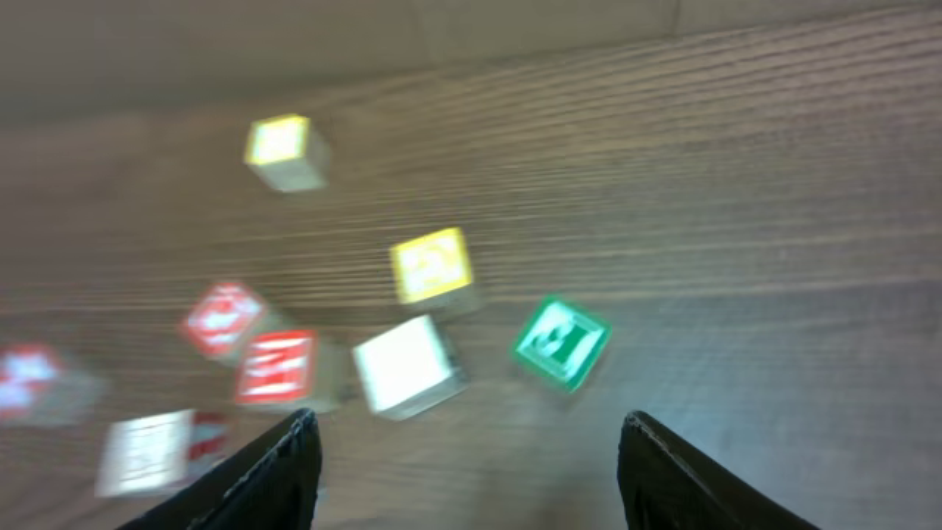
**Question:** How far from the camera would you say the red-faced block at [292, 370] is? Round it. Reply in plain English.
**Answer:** 21 cm or so.

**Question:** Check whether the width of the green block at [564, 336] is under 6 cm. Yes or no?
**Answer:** Yes

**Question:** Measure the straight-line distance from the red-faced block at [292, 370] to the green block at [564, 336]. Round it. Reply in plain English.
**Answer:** 12 cm or so.

